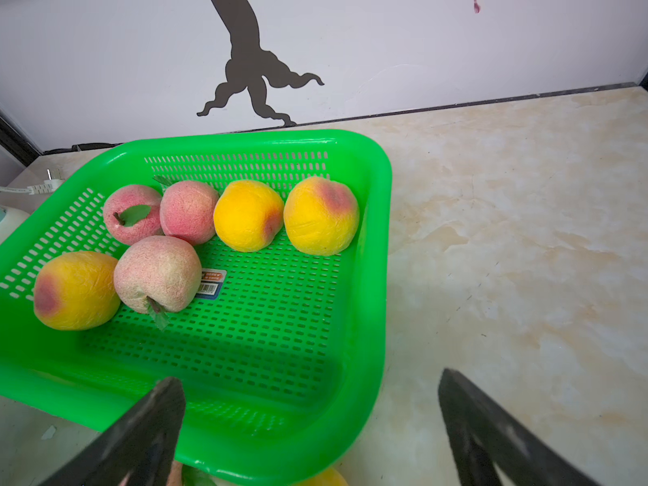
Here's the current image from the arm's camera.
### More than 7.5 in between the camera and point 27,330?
Yes

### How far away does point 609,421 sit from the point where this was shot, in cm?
Roughly 20.3 cm

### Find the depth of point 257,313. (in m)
Roughly 0.283 m

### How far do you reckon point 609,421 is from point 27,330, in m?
Roughly 0.491 m

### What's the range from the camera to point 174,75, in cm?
Roughly 47.2 cm

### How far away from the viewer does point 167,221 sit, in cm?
Roughly 30.1 cm

